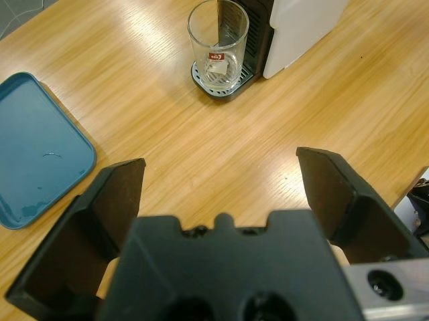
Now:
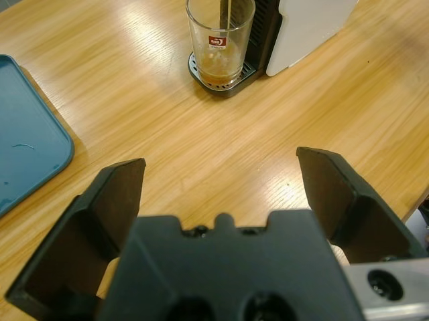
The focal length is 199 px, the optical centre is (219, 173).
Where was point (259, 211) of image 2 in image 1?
[261, 203]
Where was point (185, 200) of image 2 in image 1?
[195, 196]
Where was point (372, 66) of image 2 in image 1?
[365, 61]
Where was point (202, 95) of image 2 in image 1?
[205, 101]
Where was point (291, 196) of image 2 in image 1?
[289, 189]
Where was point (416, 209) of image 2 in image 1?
[405, 196]
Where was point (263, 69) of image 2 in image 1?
[260, 73]
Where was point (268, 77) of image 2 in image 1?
[265, 79]
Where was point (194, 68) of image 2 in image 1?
[197, 76]
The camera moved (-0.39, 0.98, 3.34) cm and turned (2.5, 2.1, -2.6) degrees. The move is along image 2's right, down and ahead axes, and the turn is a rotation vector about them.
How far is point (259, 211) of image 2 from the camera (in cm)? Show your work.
Match in image 1: (261, 203)
Lens distortion: small
Without the rotation = (261, 203) rotated by (-2.5, -2.1, 2.6) degrees = (252, 213)
Shift in x = 252 - 259 = -7 px, too small to triangulate
Estimated depth ≈ 25.7 cm
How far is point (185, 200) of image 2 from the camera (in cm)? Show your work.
Match in image 1: (195, 196)
Lens distortion: small
Without the rotation = (195, 196) rotated by (-2.5, -2.1, 2.6) degrees = (186, 204)
Shift in y = 204 - 200 = 4 px, too small to triangulate
Estimated depth ≈ 25.7 cm
